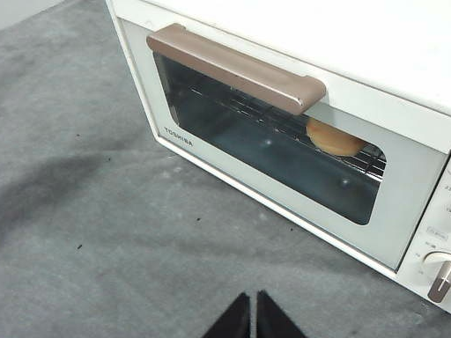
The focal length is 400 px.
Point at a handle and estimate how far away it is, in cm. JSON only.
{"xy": [290, 91], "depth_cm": 23.1}
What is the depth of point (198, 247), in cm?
39.5
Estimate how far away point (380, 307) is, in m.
0.348
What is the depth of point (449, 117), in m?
0.203
